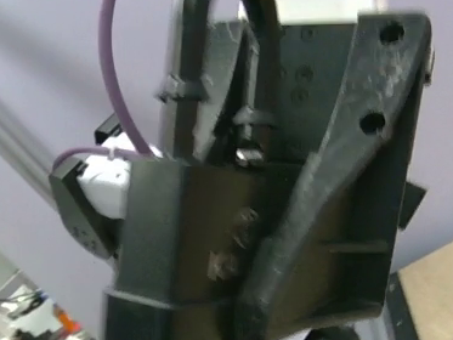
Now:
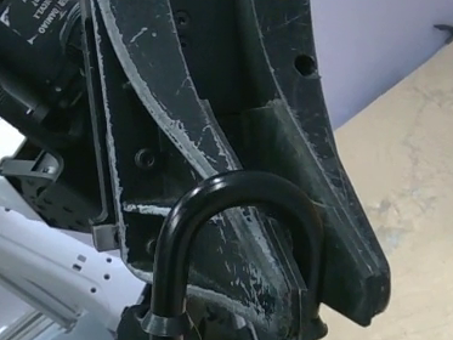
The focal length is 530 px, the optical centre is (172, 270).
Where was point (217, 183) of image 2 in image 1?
moved
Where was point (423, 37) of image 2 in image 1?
out of view
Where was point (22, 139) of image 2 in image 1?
hidden
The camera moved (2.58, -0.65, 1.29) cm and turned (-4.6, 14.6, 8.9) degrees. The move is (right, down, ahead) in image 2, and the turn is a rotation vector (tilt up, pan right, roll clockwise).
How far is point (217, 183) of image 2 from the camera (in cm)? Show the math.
Same point in image 1: it moved, so can't triangulate
Depth ≈ 11.2 cm
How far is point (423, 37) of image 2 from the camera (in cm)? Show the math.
Same point in image 1: out of view, so can't triangulate
Depth ≈ 69.3 cm
